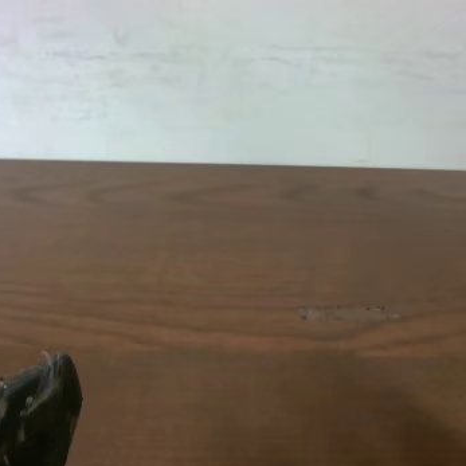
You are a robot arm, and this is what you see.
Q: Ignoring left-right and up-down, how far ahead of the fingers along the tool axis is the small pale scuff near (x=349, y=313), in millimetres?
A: 229 millimetres.
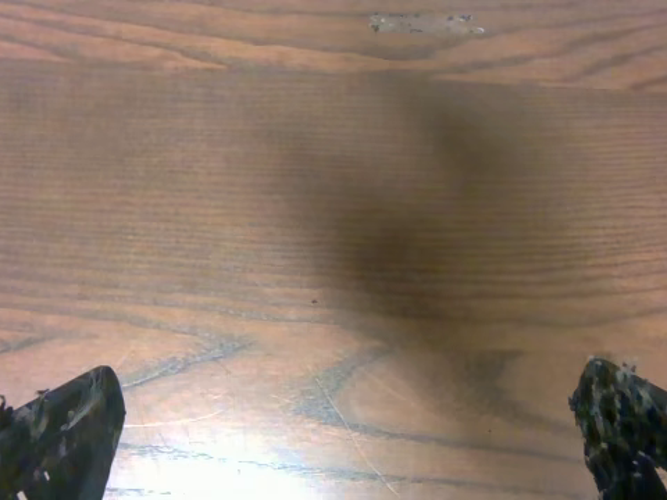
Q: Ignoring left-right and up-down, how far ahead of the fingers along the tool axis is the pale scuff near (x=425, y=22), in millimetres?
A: 284 millimetres.
